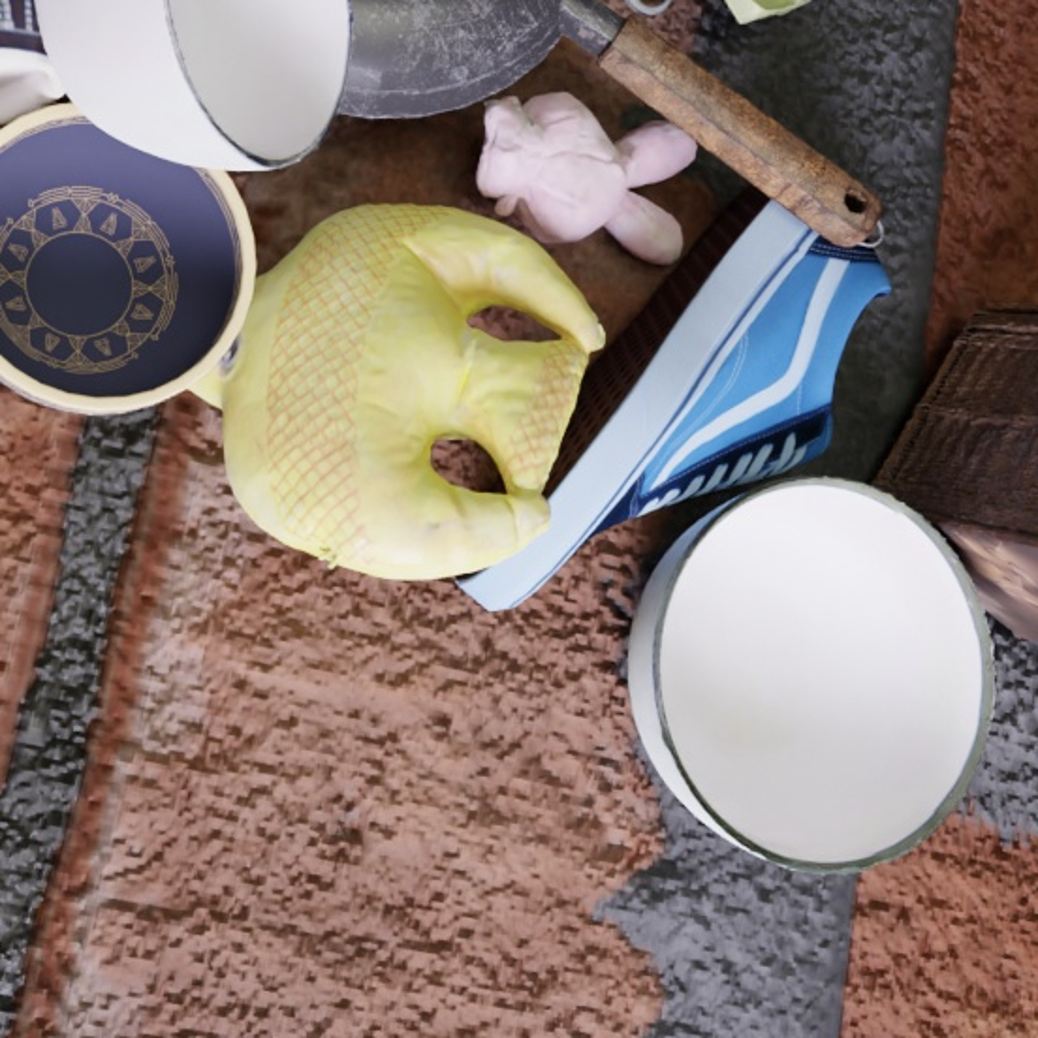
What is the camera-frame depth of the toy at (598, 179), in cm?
72.3
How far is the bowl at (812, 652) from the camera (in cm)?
70.1
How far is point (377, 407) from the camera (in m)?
0.62
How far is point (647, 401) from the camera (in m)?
0.66
